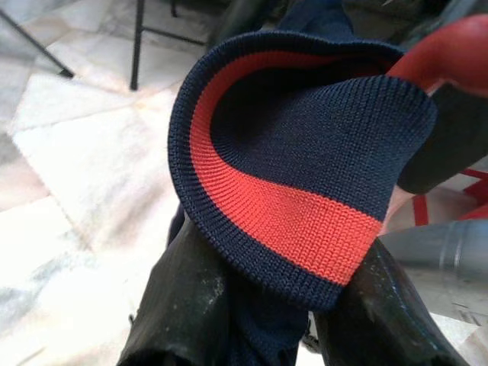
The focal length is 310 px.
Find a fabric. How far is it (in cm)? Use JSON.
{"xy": [293, 135], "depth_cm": 6.8}
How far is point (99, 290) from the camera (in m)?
0.659
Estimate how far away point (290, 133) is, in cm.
6.9
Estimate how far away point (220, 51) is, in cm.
6.1
